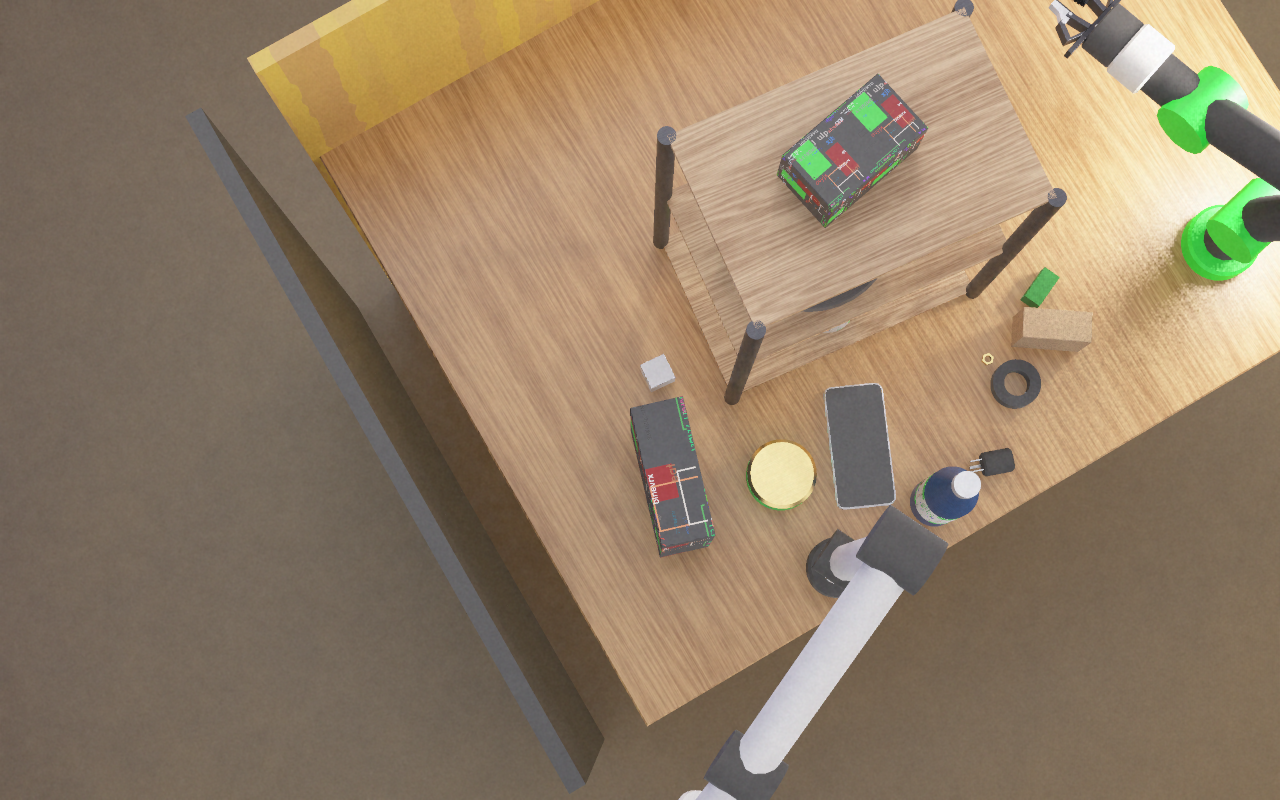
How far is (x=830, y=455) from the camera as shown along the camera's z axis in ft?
7.468

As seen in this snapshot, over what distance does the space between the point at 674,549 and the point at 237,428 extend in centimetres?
125.0

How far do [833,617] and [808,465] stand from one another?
61.4 centimetres

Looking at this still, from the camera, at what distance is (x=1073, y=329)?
2.230 metres

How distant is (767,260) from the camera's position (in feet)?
6.015

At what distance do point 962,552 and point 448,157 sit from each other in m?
1.259

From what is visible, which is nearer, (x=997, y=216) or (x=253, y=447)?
(x=997, y=216)

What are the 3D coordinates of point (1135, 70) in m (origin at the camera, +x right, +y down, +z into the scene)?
(0.568, -0.378, 2.113)

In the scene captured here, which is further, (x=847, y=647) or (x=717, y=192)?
(x=717, y=192)

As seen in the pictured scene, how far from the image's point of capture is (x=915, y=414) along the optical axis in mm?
2286

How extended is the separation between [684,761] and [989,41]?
4.397 feet

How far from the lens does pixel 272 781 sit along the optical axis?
3075 mm

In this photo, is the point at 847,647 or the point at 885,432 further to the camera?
the point at 885,432

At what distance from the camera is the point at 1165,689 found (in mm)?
3099

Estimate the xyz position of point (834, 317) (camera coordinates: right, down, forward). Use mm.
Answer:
(217, -92, 2060)

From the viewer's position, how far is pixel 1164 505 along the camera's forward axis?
3143 mm

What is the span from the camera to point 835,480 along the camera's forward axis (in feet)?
7.435
